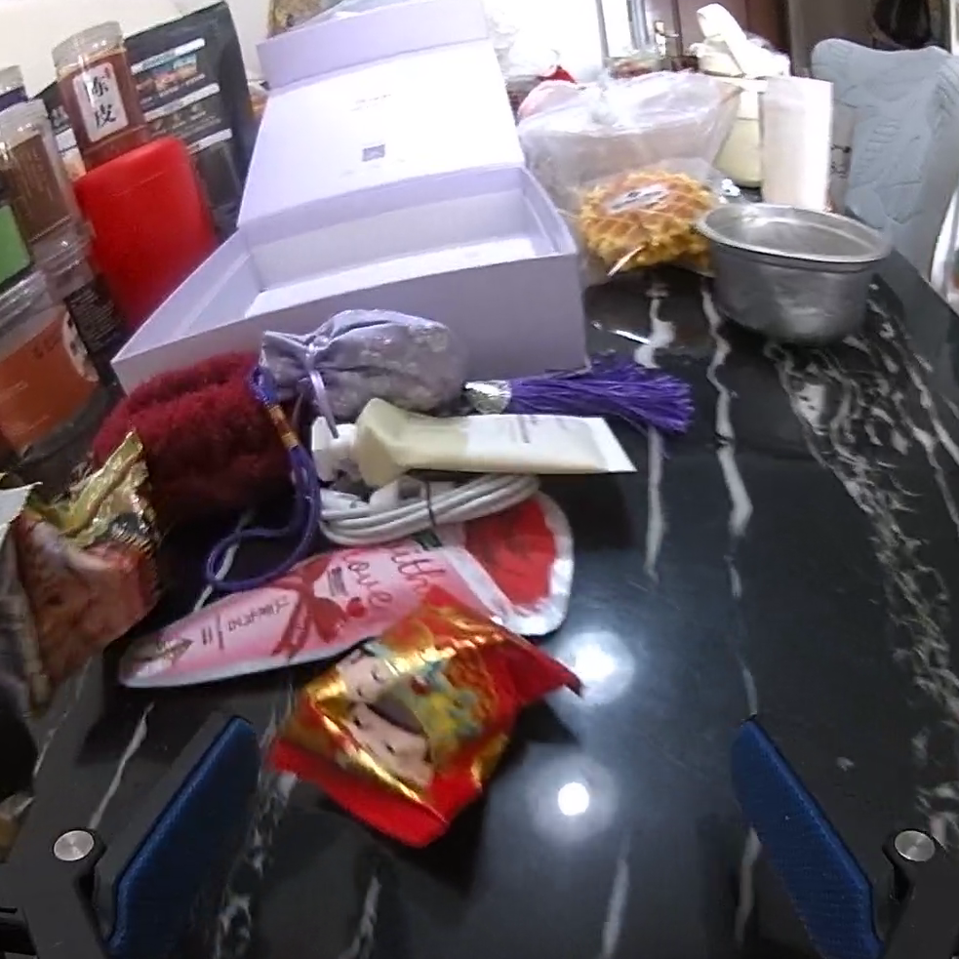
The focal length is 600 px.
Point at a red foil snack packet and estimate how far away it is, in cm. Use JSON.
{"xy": [401, 732], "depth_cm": 12.5}
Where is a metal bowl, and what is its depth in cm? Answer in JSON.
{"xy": [791, 274], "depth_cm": 21.9}
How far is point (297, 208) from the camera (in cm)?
37.9
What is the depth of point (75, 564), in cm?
14.0
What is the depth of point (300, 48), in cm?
41.0
